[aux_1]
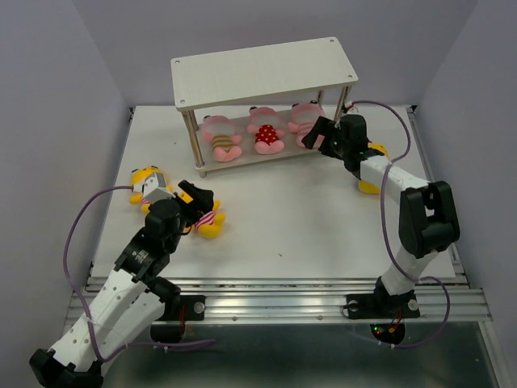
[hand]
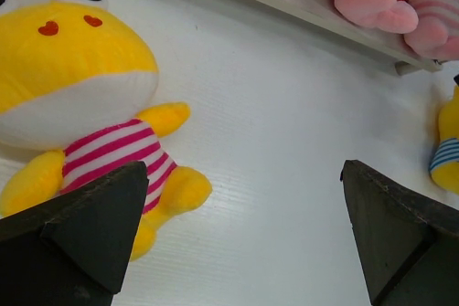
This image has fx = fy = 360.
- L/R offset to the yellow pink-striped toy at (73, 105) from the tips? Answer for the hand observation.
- Left 10.6 cm.
